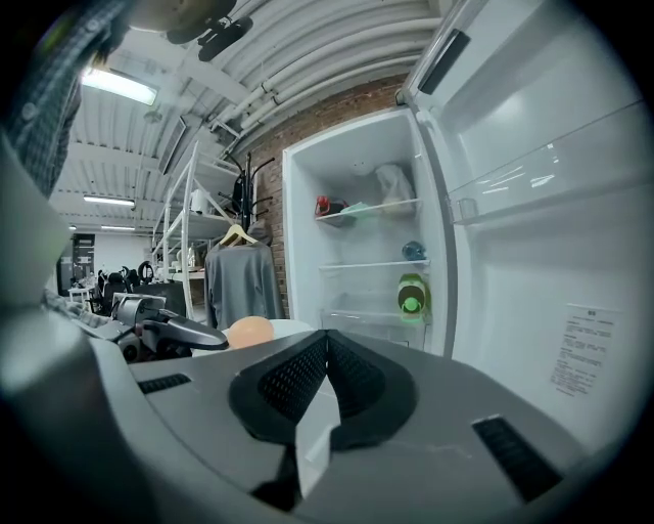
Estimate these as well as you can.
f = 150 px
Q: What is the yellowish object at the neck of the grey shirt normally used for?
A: Hanging up clothes
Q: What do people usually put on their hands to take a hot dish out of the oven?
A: Oven mitts
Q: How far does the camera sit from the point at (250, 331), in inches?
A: Roughly 6.4 inches.
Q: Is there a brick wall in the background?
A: Yes, there is
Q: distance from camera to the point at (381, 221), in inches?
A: 29.9 inches from the camera.
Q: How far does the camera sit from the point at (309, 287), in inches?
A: It's roughly 21.6 inches from the lens.
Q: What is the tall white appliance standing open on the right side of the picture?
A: It is a refrigerator.
